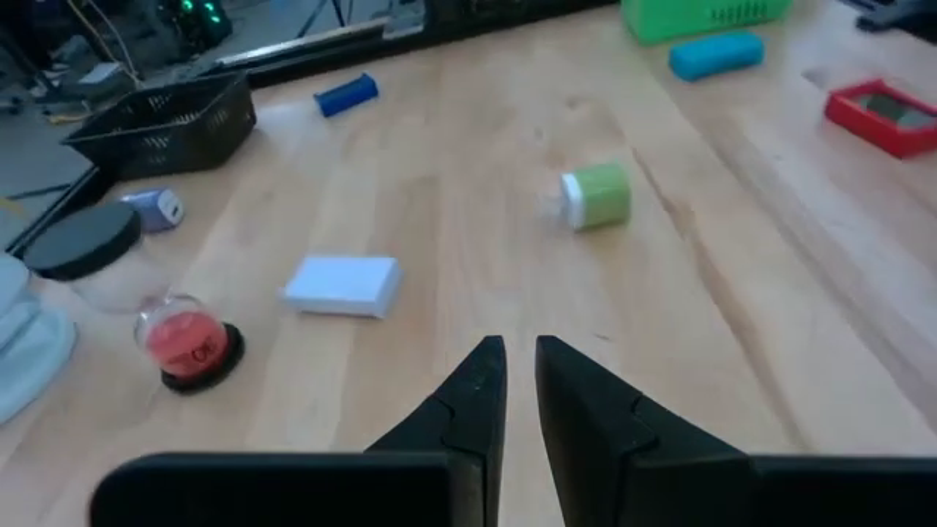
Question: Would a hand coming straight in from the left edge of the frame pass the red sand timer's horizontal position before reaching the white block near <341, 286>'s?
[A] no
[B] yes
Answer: B

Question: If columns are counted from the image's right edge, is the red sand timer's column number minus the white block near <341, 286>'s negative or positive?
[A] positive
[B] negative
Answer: A

